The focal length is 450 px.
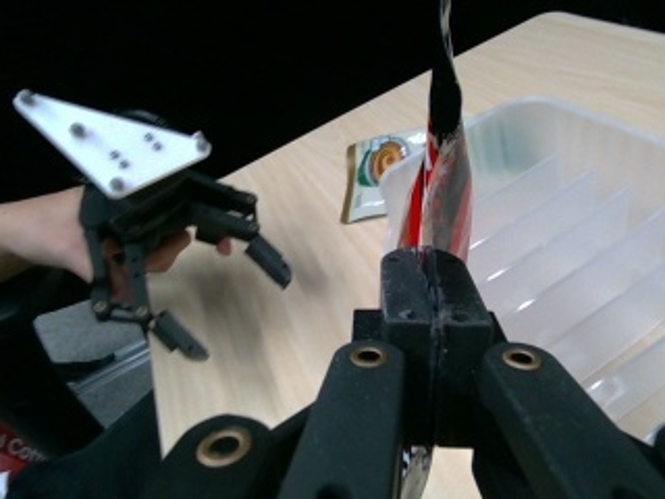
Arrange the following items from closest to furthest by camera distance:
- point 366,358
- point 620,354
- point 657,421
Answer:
point 366,358 → point 657,421 → point 620,354

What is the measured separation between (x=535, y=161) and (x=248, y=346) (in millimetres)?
251

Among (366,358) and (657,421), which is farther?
(657,421)

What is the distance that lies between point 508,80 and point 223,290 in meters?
0.377

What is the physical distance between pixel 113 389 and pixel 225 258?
105.1cm

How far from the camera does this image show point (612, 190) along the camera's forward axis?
0.262 meters

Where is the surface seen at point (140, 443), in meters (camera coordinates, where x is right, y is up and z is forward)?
(-0.147, -0.150, 0.361)

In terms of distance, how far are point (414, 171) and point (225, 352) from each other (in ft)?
0.646

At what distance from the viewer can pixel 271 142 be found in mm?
1144

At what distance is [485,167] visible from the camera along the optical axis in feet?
1.032

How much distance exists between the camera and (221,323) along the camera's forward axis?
1.239 feet

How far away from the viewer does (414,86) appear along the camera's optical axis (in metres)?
0.551

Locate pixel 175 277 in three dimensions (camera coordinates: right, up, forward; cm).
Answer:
(-14.7, -2.7, 44.2)

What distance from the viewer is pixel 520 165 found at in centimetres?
31.7

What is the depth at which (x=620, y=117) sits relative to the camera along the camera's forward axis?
38.2 centimetres

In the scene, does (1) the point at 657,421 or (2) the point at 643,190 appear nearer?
(1) the point at 657,421

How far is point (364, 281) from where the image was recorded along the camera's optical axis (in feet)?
1.161
